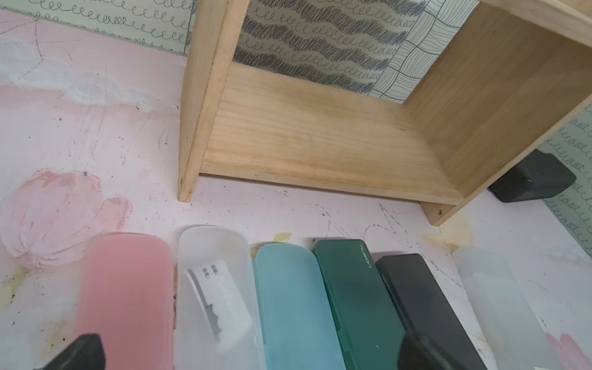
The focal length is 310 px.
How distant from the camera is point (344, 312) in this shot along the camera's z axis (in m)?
0.331

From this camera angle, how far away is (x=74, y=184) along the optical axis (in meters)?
0.305

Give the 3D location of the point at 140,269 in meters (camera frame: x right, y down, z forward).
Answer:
(-0.141, 0.071, 0.270)

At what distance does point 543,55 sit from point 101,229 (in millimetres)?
527

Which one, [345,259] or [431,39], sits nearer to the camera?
[345,259]

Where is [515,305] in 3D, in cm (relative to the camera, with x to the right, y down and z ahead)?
(28.1, 14.6, 46.5)

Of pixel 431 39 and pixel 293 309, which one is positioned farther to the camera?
pixel 431 39

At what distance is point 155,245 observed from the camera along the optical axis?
28.9 cm

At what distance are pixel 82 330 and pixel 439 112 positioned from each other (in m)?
0.537

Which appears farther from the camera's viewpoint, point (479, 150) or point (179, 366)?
point (479, 150)

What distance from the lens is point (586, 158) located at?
2.492 ft

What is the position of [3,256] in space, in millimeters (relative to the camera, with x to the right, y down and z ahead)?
(-250, 58, 239)

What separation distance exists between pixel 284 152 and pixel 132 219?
18.5 cm

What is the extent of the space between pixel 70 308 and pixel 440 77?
569mm

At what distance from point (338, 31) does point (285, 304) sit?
0.495 meters

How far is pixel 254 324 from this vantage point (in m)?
0.290

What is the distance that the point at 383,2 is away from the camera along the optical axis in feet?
1.943

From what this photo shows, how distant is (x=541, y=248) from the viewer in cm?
62.0

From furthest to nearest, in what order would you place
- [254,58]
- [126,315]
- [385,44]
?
1. [385,44]
2. [254,58]
3. [126,315]

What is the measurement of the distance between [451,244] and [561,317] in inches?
6.91

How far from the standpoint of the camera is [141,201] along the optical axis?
12.92 inches

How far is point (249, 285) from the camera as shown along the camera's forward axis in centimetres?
31.0

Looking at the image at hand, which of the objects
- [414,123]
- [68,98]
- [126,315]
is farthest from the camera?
[414,123]
